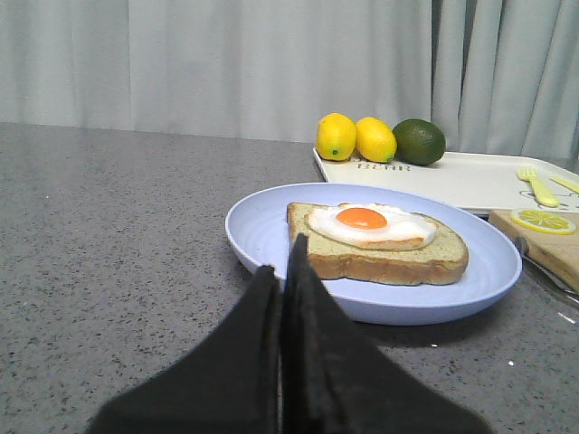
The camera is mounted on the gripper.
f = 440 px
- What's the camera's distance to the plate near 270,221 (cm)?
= 40.5
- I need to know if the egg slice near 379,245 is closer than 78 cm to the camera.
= Yes
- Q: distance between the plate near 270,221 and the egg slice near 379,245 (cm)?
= 11.3
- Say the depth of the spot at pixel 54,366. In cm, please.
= 23.2
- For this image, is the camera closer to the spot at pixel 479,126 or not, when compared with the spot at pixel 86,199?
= No
